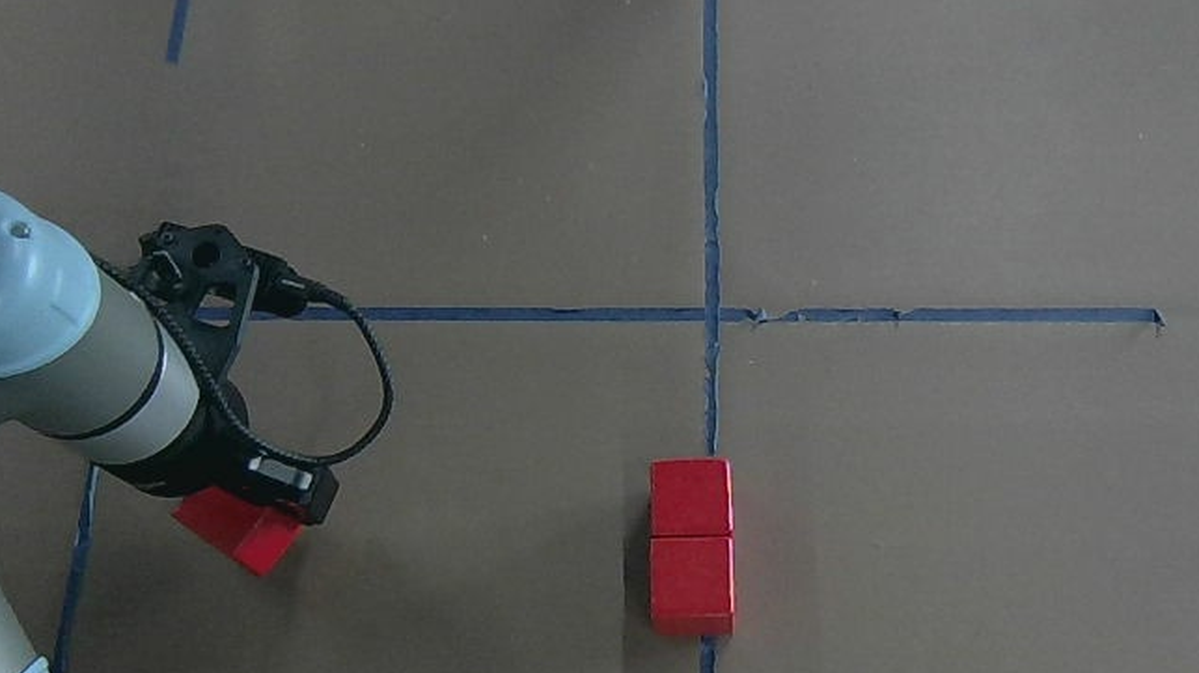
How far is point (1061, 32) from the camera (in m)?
0.982
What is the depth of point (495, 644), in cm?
81.5
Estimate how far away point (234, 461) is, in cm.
68.3
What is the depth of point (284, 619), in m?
0.820
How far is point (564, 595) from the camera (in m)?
0.827
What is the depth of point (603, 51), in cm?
97.7
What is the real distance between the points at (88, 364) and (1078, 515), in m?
0.584
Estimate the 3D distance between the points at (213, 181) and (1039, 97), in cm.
60.4
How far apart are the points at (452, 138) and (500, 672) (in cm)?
39.4
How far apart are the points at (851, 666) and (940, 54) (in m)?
0.471
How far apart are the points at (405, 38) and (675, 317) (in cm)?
31.4
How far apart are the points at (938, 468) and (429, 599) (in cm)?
33.9
